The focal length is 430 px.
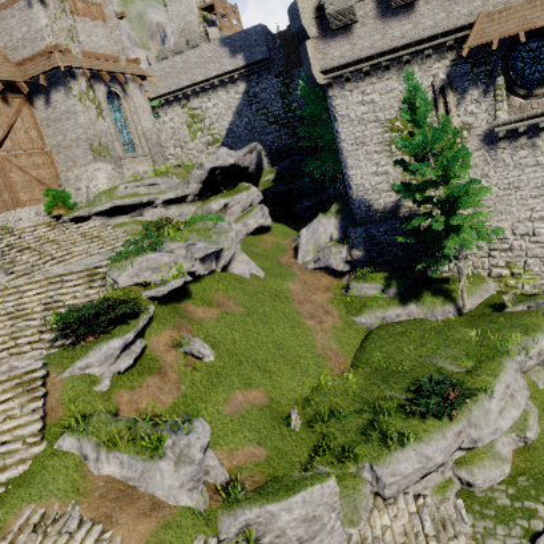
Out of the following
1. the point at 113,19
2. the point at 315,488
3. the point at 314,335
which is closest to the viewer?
the point at 315,488

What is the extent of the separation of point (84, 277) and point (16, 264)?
478cm

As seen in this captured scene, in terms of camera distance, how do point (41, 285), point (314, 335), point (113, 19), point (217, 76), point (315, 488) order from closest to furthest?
point (315, 488) < point (41, 285) < point (314, 335) < point (113, 19) < point (217, 76)

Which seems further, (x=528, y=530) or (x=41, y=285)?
(x=41, y=285)

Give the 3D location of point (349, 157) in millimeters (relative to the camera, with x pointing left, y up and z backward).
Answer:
(-4198, 6112, -22292)

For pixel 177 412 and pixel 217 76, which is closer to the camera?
pixel 177 412

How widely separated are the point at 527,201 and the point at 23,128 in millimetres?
26886

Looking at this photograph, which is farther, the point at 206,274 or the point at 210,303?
the point at 206,274

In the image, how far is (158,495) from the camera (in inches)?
434

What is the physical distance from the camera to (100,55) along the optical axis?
86.5 ft

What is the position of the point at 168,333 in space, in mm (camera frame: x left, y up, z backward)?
(3589, -2175, -15825)

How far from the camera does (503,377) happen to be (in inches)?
549

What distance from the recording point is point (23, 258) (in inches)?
798

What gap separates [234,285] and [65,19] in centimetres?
1745

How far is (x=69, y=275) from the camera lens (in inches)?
669

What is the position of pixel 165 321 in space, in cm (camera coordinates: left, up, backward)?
(377, -179, -1619)

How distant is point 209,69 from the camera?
37.6m

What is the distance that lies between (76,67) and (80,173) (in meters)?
5.61

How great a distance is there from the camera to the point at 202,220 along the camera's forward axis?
83.5 ft

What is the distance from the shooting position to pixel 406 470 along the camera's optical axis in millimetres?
12396

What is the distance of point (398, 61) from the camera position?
19771 millimetres

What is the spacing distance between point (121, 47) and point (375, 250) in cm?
2029

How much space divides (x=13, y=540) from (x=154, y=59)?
63.3 meters
